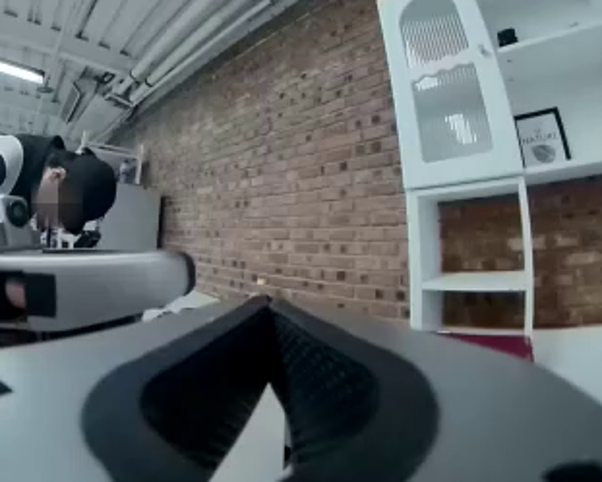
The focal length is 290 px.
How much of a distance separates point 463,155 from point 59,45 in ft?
9.752

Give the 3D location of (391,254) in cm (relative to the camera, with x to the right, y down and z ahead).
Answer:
(34.5, 5.8, 112.3)

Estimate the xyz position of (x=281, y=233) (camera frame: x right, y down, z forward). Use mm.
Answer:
(-96, -36, 1469)

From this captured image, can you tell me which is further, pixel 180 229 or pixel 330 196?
pixel 180 229

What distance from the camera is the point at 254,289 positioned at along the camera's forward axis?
62.77 inches

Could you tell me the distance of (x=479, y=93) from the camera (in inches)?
24.11

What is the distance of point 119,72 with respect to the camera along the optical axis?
2.140 m

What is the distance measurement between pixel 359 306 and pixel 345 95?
916 millimetres

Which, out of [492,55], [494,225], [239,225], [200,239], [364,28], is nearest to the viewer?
[492,55]

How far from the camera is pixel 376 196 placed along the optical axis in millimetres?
1151

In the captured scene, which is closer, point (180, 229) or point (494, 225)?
point (494, 225)

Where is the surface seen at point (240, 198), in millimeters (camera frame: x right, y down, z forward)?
(-346, -239, 1659)

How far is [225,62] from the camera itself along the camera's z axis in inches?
70.19

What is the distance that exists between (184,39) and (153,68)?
513 mm

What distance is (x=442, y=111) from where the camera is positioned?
679mm

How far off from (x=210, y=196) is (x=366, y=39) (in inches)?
52.59

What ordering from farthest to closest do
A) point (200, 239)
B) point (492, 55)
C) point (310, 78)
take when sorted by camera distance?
point (200, 239) > point (310, 78) > point (492, 55)

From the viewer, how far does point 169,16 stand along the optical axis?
1729 millimetres

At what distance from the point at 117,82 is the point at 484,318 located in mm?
3189

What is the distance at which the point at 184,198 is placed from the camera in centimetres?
206.2

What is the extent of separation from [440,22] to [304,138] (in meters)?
0.825

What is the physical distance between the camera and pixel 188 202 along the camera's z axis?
202.9 centimetres

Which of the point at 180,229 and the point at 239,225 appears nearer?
the point at 239,225
